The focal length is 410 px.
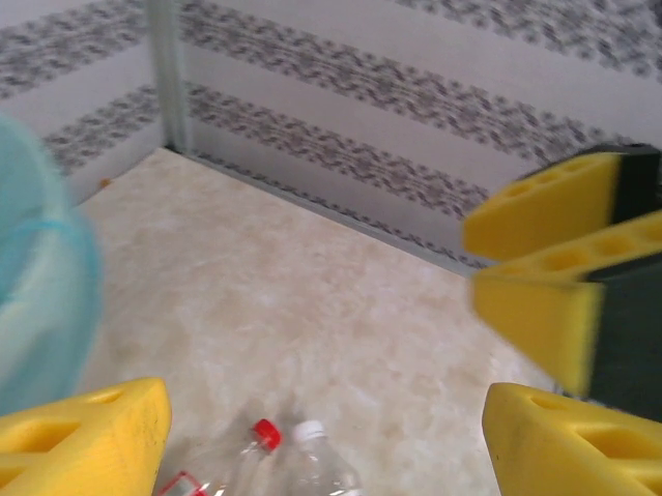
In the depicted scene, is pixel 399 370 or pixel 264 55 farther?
pixel 264 55

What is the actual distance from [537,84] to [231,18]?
1.383 ft

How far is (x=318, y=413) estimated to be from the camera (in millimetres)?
446

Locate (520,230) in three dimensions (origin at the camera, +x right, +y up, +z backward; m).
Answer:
(0.079, 0.007, -0.170)

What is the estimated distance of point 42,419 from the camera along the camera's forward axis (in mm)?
70

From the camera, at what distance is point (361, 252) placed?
622 mm

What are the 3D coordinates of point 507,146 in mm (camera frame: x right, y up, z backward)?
(235, 135, -546)

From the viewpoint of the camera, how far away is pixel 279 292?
547 millimetres

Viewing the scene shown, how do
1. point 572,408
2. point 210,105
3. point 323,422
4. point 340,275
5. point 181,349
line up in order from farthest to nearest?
point 210,105, point 340,275, point 181,349, point 323,422, point 572,408

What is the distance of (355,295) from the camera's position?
22.23 inches

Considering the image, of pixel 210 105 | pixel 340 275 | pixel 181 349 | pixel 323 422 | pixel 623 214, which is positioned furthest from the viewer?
pixel 210 105

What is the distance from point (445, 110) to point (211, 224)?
14.59 inches

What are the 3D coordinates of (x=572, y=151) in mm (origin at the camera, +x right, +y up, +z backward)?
(305, 122, -517)

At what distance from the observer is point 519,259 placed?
124 mm

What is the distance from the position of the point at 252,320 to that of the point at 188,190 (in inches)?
10.58

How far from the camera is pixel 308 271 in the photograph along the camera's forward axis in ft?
1.901

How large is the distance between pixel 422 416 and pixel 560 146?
37.6cm

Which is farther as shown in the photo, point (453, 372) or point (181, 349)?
point (453, 372)

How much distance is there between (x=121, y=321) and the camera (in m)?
0.481

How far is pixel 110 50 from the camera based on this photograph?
56.7 centimetres

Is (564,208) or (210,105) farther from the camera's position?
(210,105)

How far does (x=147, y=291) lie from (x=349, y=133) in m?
0.368

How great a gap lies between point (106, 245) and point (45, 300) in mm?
424
